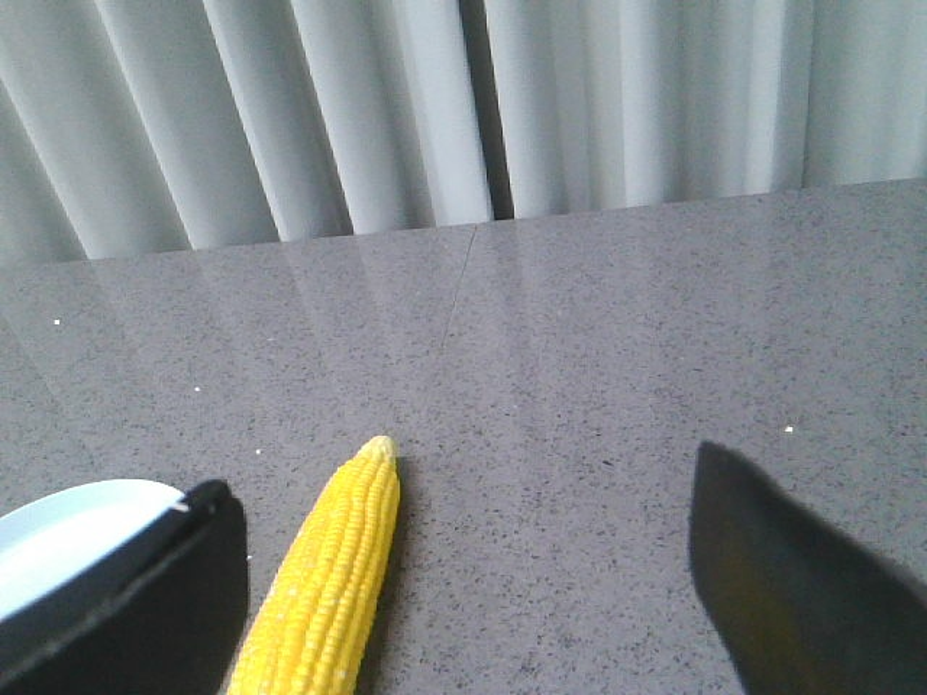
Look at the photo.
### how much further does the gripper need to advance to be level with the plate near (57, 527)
~271 mm

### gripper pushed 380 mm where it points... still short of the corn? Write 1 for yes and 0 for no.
0

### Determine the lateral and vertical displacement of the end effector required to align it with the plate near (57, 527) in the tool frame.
left: 251 mm / down: 197 mm

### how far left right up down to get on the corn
left: 63 mm / down: 150 mm

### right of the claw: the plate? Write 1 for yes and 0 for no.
0

